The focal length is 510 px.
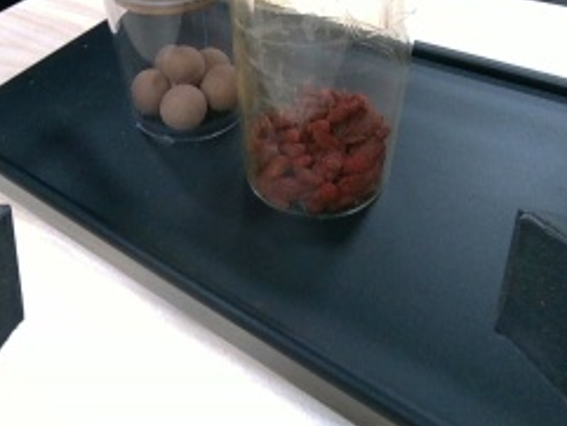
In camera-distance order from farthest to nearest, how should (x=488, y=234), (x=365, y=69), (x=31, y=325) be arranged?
(x=488, y=234) > (x=31, y=325) > (x=365, y=69)

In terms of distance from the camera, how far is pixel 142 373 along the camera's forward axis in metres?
0.185

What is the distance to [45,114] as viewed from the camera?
27.2cm

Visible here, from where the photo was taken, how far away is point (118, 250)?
20.9 cm

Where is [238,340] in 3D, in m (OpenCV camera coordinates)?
(-0.018, 0.048, 0.196)

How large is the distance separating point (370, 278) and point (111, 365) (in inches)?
4.08

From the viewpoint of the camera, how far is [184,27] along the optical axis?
0.208m

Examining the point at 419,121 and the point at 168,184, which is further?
the point at 419,121

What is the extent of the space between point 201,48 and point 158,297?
0.357 feet

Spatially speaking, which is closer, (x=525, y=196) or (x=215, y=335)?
(x=215, y=335)

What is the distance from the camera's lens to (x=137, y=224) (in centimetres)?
22.2

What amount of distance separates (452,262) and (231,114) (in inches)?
4.87

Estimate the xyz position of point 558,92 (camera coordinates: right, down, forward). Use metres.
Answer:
(0.136, -0.061, 0.275)

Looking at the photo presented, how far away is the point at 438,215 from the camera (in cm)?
22.5

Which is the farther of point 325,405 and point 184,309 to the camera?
point 184,309

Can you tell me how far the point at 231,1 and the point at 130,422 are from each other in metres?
0.150

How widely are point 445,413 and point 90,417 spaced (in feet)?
0.386

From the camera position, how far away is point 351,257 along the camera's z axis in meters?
0.211

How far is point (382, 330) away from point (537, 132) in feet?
0.442

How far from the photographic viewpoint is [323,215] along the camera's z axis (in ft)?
0.729

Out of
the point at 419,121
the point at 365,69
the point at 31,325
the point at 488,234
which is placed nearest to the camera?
the point at 365,69

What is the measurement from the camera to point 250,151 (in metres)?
0.217

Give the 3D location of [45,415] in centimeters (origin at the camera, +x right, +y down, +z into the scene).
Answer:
(-8.4, 7.2, 17.4)
